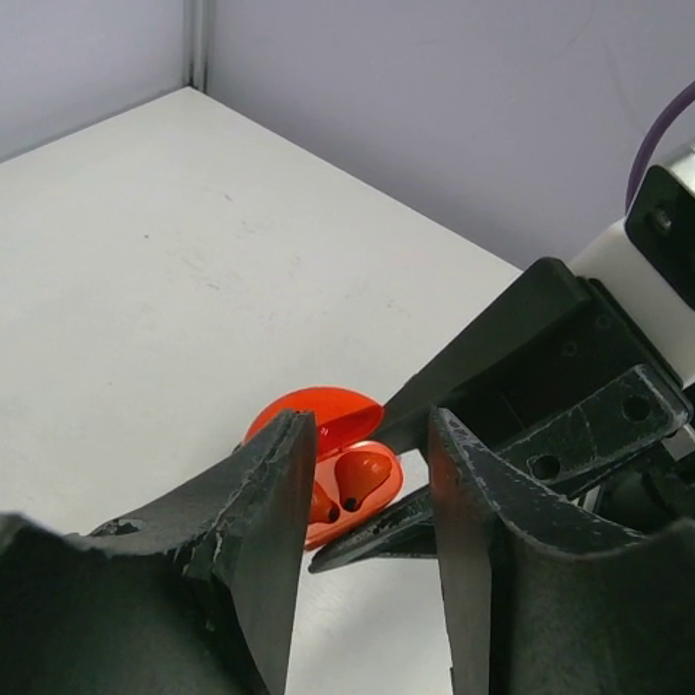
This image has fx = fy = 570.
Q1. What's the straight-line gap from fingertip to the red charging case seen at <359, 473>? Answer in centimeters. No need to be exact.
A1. 3 cm.

